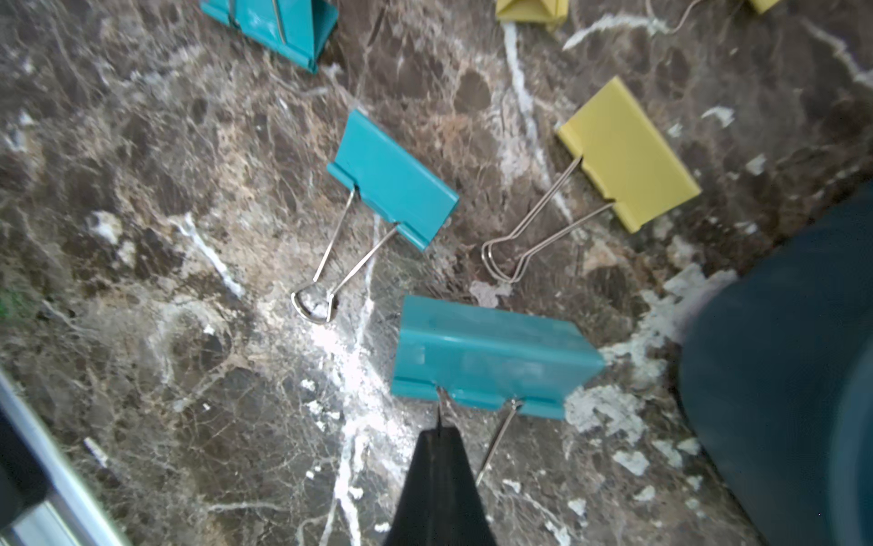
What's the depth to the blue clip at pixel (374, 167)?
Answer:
about 12.0 centimeters
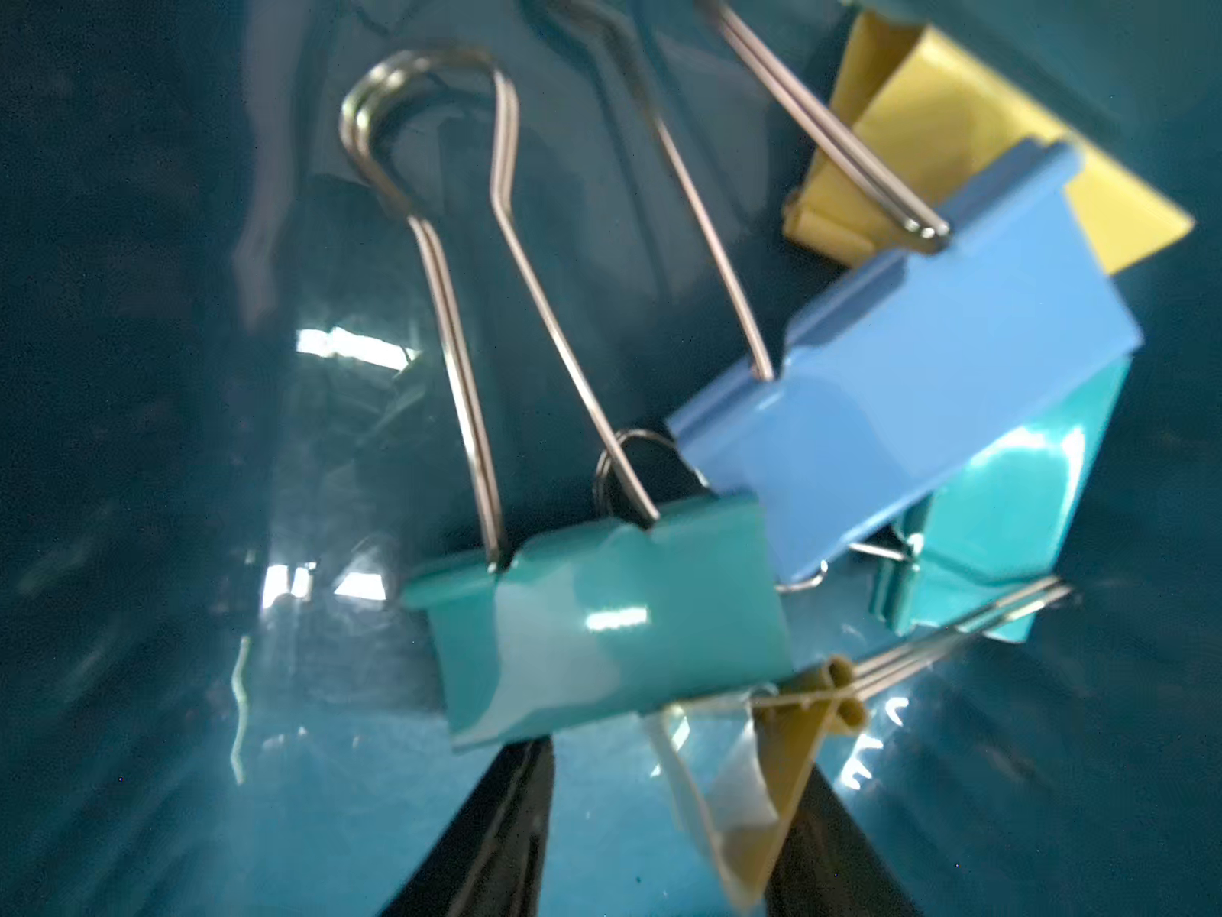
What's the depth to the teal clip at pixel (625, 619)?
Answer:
about 7.6 centimeters
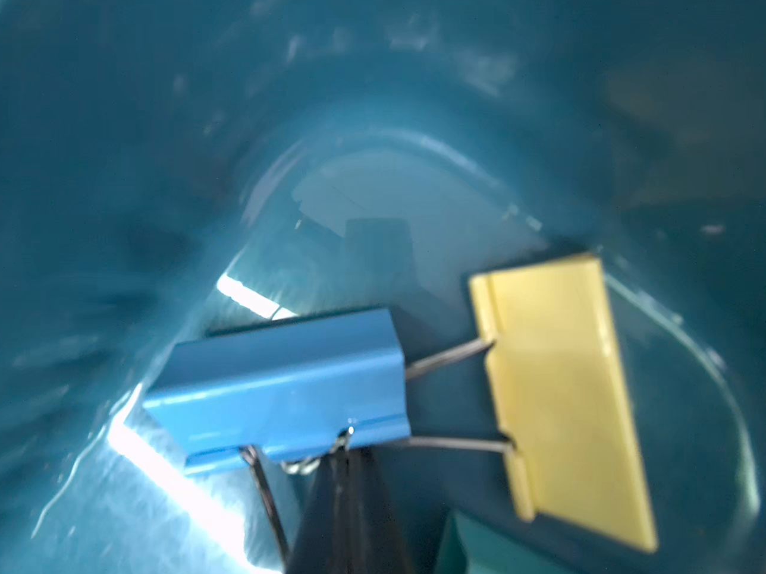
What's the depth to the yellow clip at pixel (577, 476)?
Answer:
about 8.3 centimeters
